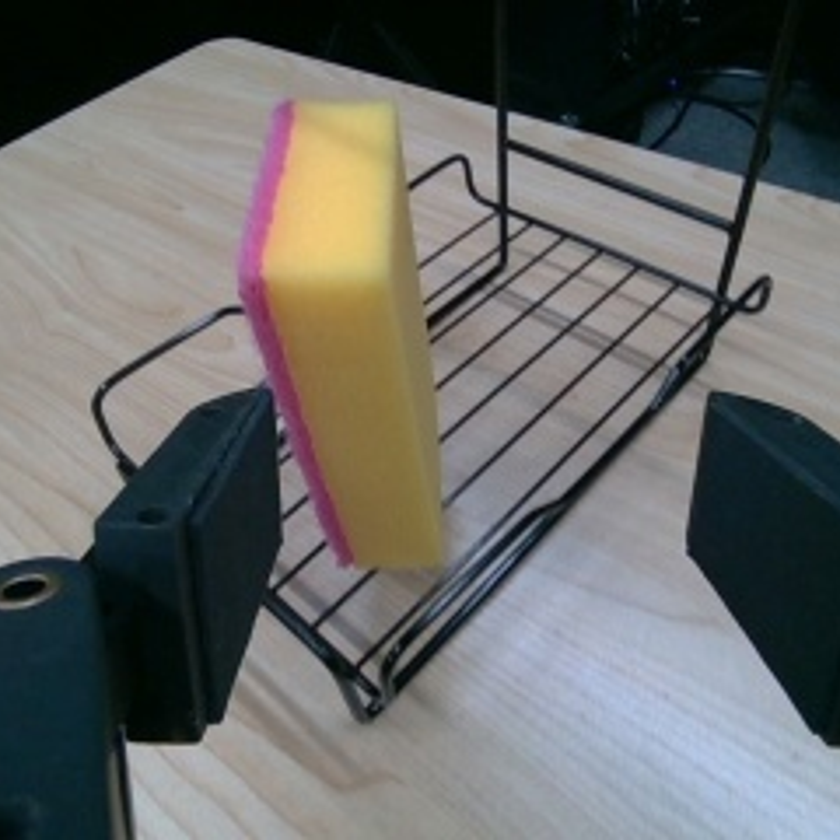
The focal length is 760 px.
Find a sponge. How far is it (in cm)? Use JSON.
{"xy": [330, 292], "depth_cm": 14.1}
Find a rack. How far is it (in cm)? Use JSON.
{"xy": [572, 330], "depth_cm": 33.1}
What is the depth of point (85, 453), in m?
0.314
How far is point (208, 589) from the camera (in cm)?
7.4
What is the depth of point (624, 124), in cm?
160.4
